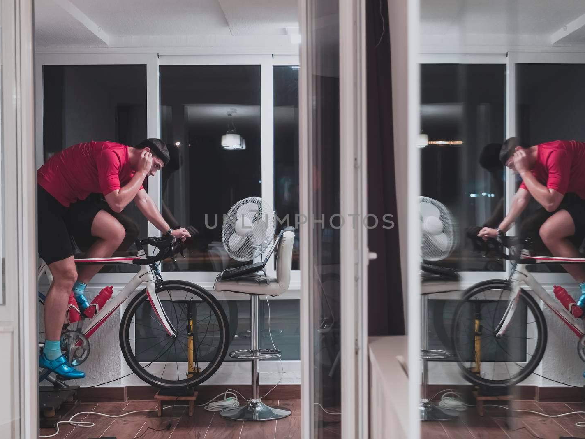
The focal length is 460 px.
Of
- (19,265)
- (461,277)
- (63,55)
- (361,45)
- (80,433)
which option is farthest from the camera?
(63,55)

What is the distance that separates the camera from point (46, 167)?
3112mm

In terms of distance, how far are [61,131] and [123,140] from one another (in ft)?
1.49

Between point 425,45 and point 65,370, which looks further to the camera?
point 65,370

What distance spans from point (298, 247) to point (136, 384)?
4.94 feet

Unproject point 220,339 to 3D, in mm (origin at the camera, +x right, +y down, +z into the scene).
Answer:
(-502, 838, 3213)

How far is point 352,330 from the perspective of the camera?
1.51 meters

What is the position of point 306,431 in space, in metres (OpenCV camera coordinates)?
(0.05, 0.83, 1.80)

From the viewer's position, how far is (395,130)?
156 centimetres

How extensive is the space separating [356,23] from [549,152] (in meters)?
1.22

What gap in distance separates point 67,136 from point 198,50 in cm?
112

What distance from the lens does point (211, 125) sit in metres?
3.32

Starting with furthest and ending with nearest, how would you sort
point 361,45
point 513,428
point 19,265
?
point 19,265
point 361,45
point 513,428

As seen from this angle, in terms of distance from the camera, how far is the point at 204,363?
3.35 m

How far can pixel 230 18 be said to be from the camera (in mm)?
2898

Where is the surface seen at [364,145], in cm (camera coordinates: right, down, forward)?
(23, -24, 147)

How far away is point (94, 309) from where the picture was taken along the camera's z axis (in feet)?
10.3

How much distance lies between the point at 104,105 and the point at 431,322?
3.00m

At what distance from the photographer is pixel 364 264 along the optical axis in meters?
1.45

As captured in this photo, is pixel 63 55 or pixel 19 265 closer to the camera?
pixel 19 265

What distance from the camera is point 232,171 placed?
3326 mm

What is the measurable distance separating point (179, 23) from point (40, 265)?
6.24 ft

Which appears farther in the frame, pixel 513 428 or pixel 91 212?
pixel 91 212
